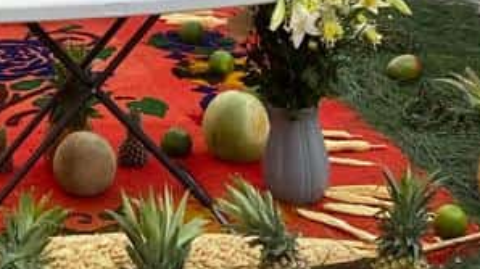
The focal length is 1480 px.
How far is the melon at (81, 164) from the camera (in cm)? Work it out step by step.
Endpoints: (85, 129), (85, 198)
Actual size: about 21.9 cm
Size in pixels = 198 - 129 = 69 px
Distance from the camera = focal length * actual size / size in pixels = 1480 * 21.9 / 69 = 469.7 cm
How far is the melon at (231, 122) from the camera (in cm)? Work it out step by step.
Endpoints: (235, 89), (235, 163)
Actual size: about 25.1 cm
Size in pixels = 163 - 89 = 74 px
Distance from the camera = focal length * actual size / size in pixels = 1480 * 25.1 / 74 = 502.0 cm
